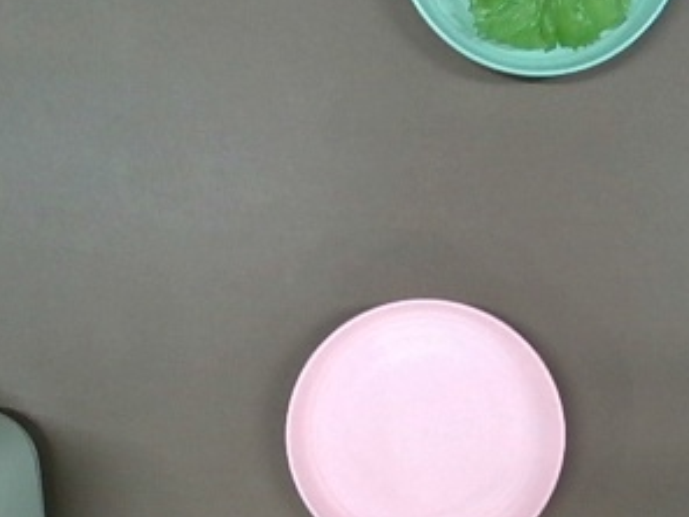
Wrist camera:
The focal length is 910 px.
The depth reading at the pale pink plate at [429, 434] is 643 millimeters.
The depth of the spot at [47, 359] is 674 millimeters.
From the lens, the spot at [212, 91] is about 665 millimeters away.
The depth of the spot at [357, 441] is 647 millimeters.
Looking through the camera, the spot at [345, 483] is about 646 millimeters away.
